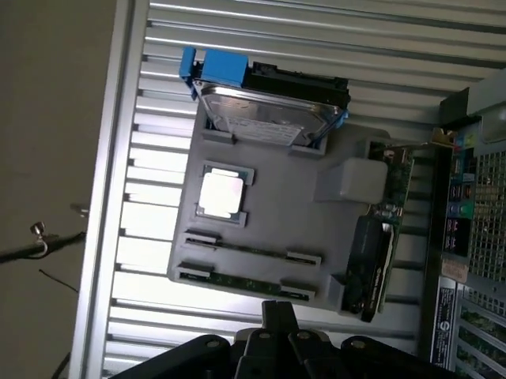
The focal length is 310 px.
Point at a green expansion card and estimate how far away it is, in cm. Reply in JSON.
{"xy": [382, 229], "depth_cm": 27.0}
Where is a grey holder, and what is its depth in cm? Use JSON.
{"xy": [276, 212], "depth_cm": 34.3}
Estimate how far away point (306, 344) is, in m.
0.101
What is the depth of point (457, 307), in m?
0.328
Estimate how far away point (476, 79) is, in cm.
35.4
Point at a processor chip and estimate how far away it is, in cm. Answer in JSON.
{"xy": [221, 193], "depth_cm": 33.0}
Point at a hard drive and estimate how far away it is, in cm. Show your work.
Position in the image: (265, 110)
Edges: (187, 84), (343, 121)
Span in the image = √((343 − 187)² + (121 − 84)²) = 160 px
True span ≈ 11.0 cm
Distance = focal length × true span ÷ span in the image = 310 × 11.0 ÷ 160 = 21.3 cm
